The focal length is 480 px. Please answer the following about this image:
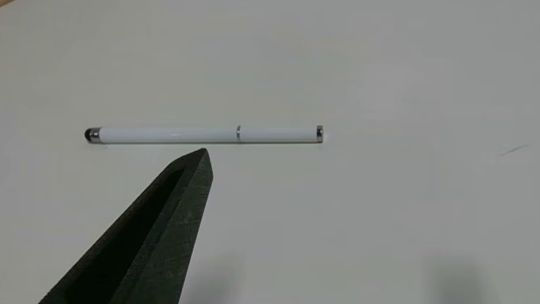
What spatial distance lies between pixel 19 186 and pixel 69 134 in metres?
0.05

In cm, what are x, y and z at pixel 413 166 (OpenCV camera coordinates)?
(7.9, 0.8, 25.6)

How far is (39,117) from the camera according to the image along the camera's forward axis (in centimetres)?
34.3

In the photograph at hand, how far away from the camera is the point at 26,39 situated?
427 mm

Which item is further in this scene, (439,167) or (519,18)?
(519,18)

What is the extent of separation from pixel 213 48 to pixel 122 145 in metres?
0.11

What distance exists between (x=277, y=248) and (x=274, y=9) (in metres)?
0.25

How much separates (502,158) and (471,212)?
0.148ft

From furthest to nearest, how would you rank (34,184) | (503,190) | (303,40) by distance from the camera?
(303,40), (34,184), (503,190)

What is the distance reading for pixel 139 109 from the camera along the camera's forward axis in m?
0.34

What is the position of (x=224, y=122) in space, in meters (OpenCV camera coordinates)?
(-0.027, -0.018, 0.310)

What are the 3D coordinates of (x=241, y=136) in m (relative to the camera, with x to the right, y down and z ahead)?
(-0.016, -0.009, 0.289)

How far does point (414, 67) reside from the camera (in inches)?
12.80

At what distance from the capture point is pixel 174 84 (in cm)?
34.9

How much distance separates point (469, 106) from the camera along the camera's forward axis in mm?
286

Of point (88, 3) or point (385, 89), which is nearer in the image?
point (385, 89)

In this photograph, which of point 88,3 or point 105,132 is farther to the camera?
point 88,3

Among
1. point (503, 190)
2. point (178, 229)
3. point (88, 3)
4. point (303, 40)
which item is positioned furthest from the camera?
point (88, 3)

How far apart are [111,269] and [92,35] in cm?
35.5

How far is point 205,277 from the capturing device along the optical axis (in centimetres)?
22.5

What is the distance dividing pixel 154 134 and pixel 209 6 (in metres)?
0.17

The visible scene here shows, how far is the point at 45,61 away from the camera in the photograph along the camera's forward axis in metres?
0.40

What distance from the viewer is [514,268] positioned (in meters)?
0.20
